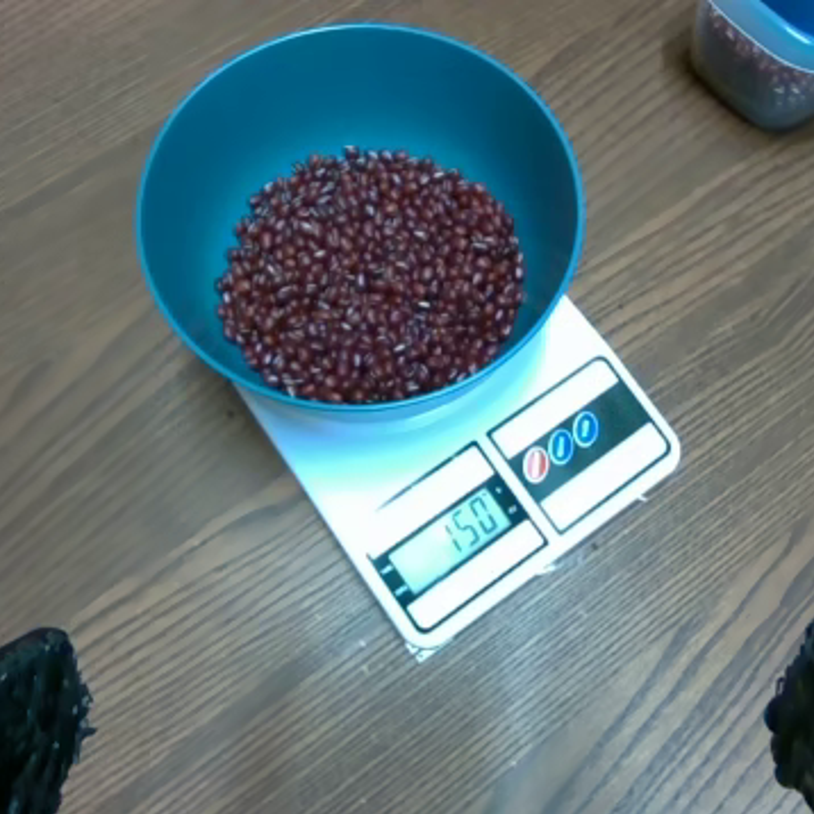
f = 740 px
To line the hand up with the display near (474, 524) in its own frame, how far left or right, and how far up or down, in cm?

right by 1.3cm, down by 11.3cm

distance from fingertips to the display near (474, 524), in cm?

22.7cm

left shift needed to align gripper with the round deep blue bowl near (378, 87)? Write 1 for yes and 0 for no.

1

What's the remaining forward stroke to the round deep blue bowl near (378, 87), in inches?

11.1in

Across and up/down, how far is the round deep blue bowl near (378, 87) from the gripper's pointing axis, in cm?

left by 2.9cm, up by 5.8cm

